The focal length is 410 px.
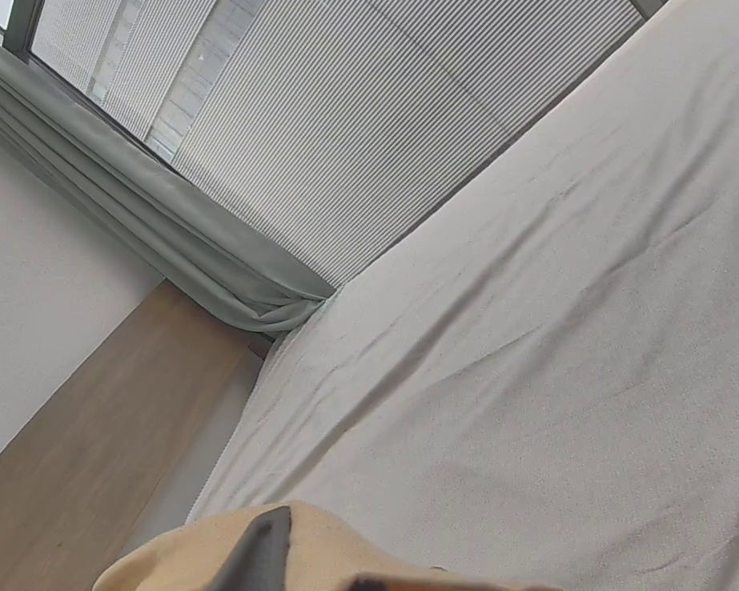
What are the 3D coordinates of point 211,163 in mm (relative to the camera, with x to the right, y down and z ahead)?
(-542, -466, 1343)

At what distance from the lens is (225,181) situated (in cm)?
137.0

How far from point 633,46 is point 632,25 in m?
0.263

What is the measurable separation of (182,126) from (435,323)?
3.776ft

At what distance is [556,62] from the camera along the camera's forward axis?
39.91 inches

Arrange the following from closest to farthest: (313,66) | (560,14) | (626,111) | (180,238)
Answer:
(626,111)
(560,14)
(313,66)
(180,238)

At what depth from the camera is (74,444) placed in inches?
34.39

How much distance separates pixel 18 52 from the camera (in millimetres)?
1144

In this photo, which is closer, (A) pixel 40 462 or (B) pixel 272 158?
(A) pixel 40 462

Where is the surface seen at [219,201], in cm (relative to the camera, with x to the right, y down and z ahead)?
(-53.6, -34.4, 141.5)

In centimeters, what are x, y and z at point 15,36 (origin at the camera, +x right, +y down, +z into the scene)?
(-135.4, -105.2, 109.6)

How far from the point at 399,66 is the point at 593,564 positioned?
118.3 cm

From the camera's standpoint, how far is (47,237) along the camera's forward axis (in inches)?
45.81

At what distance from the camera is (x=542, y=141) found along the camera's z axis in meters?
0.863

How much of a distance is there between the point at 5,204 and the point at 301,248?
110.8 cm

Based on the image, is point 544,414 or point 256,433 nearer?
point 544,414

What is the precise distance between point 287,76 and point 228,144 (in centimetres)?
31.3

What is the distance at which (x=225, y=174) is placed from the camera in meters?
1.356

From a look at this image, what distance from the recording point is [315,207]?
1.368 meters

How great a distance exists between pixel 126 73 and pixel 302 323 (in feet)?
3.601

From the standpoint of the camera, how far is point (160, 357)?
3.920 feet

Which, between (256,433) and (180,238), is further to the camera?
(180,238)

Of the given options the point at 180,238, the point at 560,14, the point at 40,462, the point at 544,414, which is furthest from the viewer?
the point at 180,238
